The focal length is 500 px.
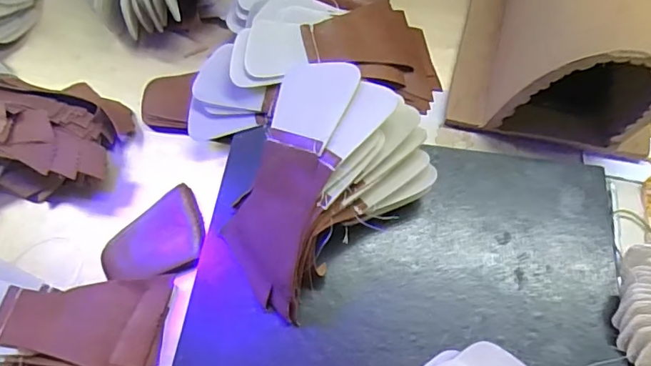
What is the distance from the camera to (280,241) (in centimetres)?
34.2

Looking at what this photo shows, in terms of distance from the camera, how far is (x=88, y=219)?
0.416 m

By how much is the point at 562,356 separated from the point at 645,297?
6.7 centimetres

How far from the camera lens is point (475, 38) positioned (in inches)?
18.07

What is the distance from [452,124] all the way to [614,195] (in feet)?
0.460

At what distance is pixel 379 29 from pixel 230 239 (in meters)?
0.224

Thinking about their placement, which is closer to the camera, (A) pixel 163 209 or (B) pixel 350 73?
(B) pixel 350 73

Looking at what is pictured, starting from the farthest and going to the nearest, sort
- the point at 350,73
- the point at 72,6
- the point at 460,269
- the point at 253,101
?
1. the point at 72,6
2. the point at 253,101
3. the point at 460,269
4. the point at 350,73

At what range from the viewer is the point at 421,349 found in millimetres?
346

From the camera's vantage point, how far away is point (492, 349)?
1.083ft

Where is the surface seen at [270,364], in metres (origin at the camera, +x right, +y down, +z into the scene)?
(-0.037, 0.124, 0.343)

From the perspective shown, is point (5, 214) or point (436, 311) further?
point (5, 214)

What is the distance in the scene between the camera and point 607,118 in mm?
419

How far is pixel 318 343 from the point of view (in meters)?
0.347

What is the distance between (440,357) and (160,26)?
0.373 m

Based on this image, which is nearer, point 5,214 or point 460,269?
point 460,269

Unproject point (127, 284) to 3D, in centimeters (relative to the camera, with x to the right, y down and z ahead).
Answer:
(-14.7, 7.6, 37.2)

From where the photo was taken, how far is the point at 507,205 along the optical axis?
386 mm

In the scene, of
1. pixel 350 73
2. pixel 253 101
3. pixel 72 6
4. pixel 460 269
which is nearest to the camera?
pixel 350 73

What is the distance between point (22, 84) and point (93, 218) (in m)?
0.140

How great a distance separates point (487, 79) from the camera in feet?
1.416

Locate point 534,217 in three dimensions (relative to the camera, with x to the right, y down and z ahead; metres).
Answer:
(0.159, 0.026, 0.381)

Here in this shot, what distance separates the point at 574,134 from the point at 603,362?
0.185 metres
